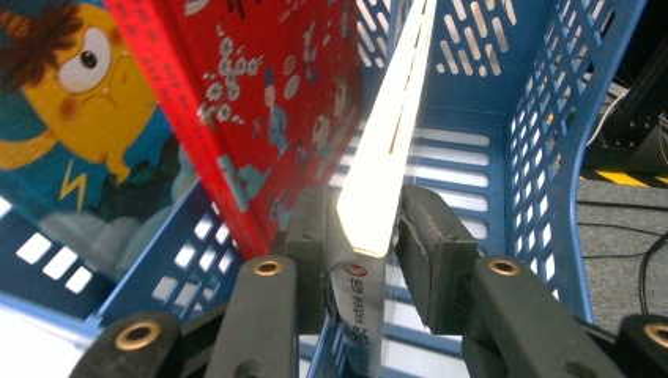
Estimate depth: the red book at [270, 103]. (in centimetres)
16.7 cm
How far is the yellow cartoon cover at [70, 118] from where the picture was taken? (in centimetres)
16.9 cm
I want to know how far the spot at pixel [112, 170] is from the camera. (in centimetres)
19.5 cm
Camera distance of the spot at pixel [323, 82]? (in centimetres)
22.2 cm
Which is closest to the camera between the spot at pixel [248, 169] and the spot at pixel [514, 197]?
the spot at pixel [248, 169]
